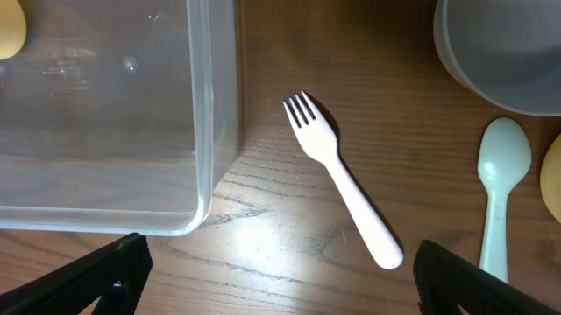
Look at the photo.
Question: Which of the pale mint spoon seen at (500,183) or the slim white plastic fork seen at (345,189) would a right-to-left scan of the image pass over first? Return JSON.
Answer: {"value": "the pale mint spoon"}

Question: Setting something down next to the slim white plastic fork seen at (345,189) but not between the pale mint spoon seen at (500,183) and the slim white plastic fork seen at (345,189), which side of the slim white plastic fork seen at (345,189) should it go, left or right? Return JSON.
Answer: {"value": "left"}

